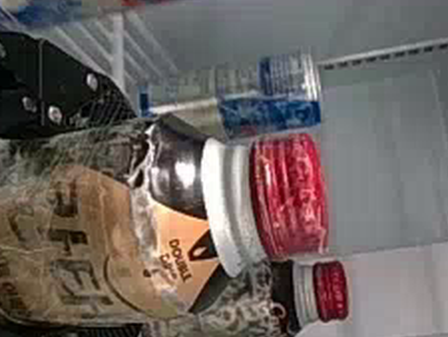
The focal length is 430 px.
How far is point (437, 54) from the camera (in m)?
0.429
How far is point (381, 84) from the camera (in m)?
0.456
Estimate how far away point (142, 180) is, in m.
0.114
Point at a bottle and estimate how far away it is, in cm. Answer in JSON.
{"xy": [100, 224], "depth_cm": 11.5}
